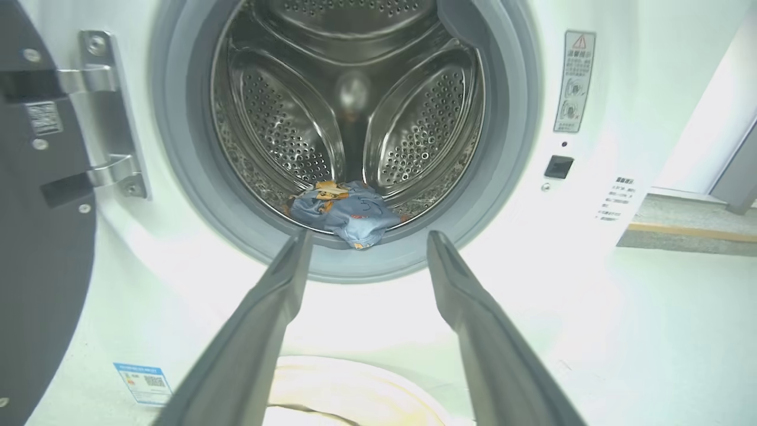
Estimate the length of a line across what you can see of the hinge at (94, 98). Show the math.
Actual size ≈ 11.7 cm
Edges: (80, 31), (113, 184)
Size in the image = sqrt((113 - 80)^2 + (184 - 31)^2) = 157 px
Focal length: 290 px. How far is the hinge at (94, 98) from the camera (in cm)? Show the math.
Depth = focal length * actual size / size in the image = 290 * 11.7 / 157 = 21.6 cm
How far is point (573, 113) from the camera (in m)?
0.247
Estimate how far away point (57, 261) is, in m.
0.209
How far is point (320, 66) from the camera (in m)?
0.532
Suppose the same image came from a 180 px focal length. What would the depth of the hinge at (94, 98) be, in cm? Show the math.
Depth = focal length * actual size / size in the image = 180 * 11.7 / 157 = 13.4 cm
